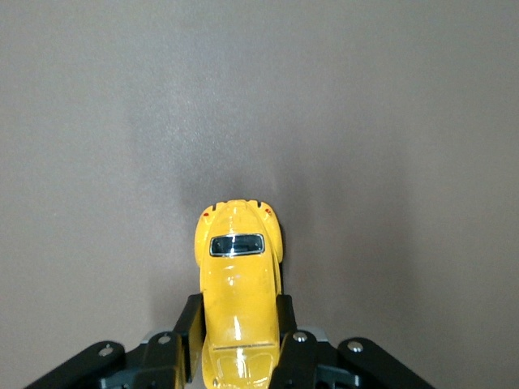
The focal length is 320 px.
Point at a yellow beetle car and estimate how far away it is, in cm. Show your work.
Position in the image: (238, 243)
Endpoints: (203, 294), (279, 294)
Apparent span = 279 - 203 = 76 px
True span ≈ 3.7 cm
Depth = focal length · true span / apparent span = 320 · 3.7 / 76 = 15.6 cm
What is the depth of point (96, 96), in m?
0.18
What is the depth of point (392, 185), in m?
0.18
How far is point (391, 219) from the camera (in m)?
0.18
